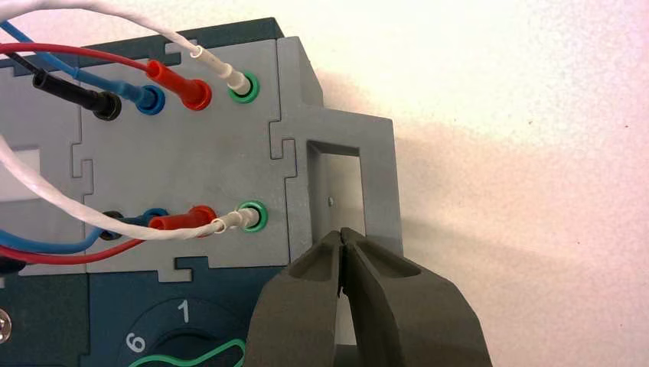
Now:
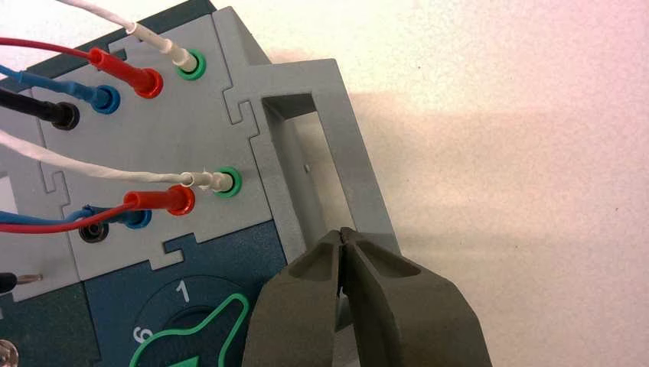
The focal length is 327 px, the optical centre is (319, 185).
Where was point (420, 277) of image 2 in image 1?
on the gripper
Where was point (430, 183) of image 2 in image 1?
[612, 260]
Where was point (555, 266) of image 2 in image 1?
out of view
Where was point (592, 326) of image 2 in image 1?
out of view
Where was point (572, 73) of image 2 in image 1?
out of view
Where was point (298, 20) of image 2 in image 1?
[511, 48]
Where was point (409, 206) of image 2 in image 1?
[580, 277]
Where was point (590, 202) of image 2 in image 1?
out of view
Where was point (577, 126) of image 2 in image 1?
out of view
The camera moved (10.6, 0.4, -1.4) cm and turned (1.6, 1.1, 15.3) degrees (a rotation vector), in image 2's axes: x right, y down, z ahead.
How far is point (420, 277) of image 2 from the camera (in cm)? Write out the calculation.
Match in image 1: it moves with the camera, so can't triangulate
Depth ≈ 8.8 cm
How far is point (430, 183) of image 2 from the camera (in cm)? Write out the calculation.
Match in image 1: (612, 260)
Lens distortion: small
Without the rotation = (612, 260) rotated by (-1.6, -1.1, -15.3) degrees = (612, 190)
Disparity in x = 612 - 430 = 182 px
Pixels from centre = 612 - 319 = 293 px
Depth = (focal length * move right - pixels from centre * move ahead) / disparity = (327 * 10.6 - 293 * (-1.4)) / 182 = (3466.2 - (-410.2)) / 182 = 3876.4 / 182 = 21.3 cm
